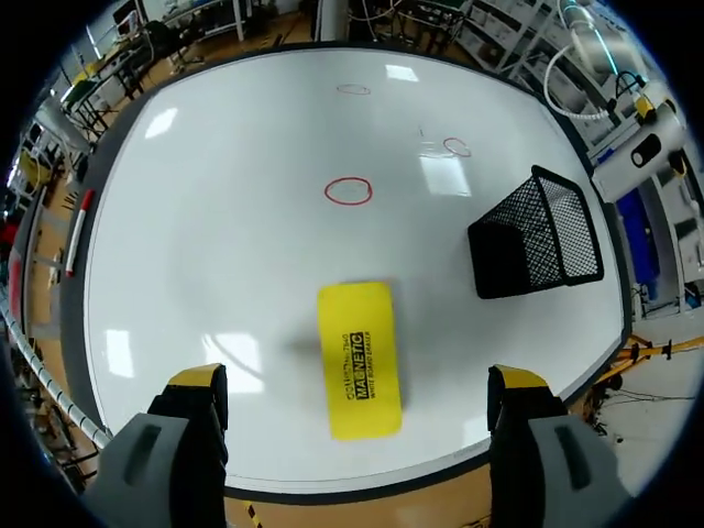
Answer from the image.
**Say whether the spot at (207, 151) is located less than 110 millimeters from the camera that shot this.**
No

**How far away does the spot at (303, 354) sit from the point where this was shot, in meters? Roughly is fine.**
0.16 meters

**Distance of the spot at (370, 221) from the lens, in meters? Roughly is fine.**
0.19 meters

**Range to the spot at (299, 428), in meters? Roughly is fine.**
0.15 meters

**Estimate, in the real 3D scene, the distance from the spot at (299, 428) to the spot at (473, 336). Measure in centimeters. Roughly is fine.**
16 centimeters

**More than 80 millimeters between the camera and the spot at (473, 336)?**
Yes

